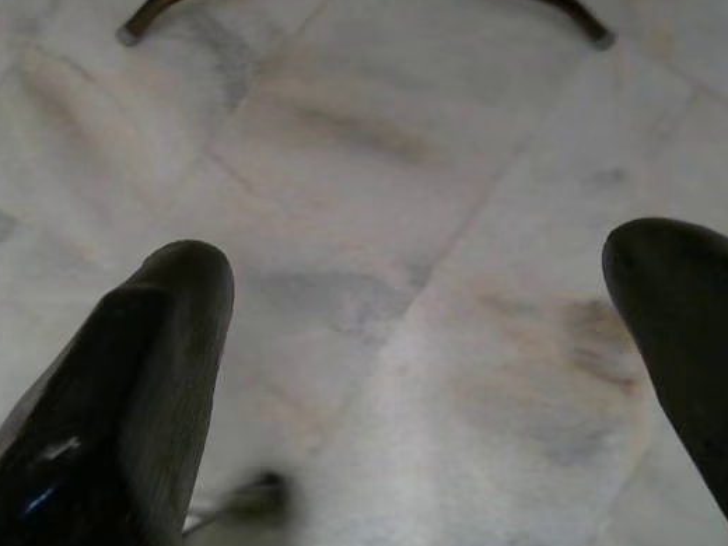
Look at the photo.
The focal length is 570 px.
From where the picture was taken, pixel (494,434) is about 25.6 in away.
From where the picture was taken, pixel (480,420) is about 25.7 in away.
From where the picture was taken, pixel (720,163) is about 30.9 in away.
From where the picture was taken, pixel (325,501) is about 24.7 in away.
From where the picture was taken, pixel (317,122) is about 28.5 in away.
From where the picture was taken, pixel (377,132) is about 28.6 in away.
